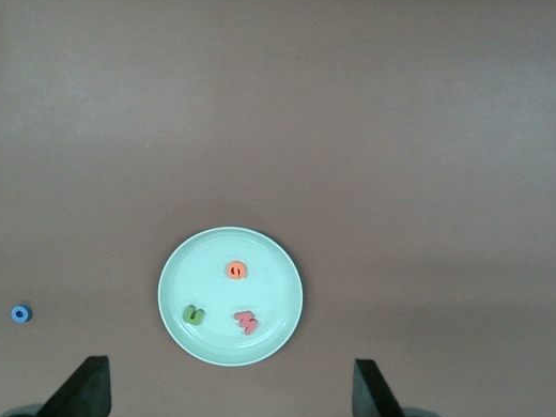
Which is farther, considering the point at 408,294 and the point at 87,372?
the point at 408,294

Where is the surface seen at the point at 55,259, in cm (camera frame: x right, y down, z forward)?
(-32.2, 7.3, 58.1)

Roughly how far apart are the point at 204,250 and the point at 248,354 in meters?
0.16

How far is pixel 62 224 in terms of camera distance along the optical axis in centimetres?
57.5

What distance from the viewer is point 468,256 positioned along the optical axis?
57.9 cm

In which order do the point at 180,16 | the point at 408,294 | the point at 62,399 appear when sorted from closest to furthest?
the point at 62,399, the point at 180,16, the point at 408,294

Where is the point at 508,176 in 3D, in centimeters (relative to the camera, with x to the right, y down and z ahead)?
(31.0, -4.2, 56.7)

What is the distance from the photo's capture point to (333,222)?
574mm

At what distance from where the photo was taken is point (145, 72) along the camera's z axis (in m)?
0.55

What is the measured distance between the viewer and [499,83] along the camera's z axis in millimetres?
553

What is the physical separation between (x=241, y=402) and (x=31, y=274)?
361 mm

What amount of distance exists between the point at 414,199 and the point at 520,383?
0.31 meters

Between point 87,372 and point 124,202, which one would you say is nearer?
point 87,372

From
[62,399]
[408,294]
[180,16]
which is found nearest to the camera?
[62,399]

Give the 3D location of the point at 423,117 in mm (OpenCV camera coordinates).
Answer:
(193, -121, 558)

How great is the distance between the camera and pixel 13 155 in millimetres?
564

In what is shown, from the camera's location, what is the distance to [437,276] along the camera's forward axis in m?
0.58

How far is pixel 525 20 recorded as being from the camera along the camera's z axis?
0.54 m

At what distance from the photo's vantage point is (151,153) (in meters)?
0.56

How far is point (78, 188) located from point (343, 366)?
0.46 m

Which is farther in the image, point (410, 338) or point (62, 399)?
point (410, 338)

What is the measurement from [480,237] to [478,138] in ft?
0.44

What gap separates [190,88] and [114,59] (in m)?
0.11
